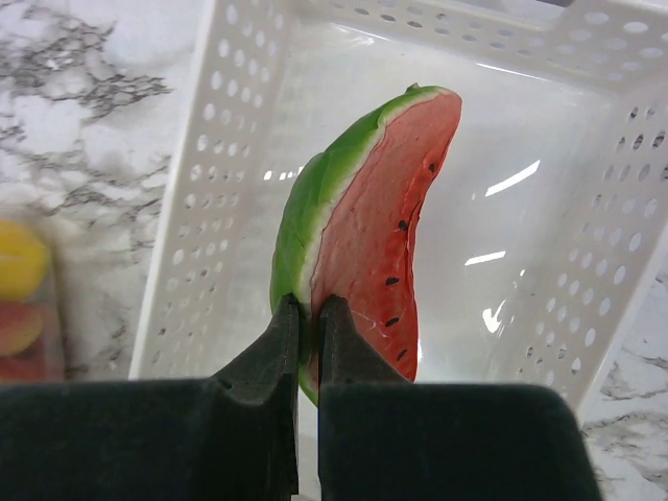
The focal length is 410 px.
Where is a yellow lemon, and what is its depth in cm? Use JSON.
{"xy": [24, 255], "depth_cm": 27.2}
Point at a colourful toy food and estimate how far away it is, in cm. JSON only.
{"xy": [351, 213], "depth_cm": 13.6}
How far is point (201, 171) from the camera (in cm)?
20.6
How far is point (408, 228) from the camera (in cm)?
16.1
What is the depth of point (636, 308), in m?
0.16
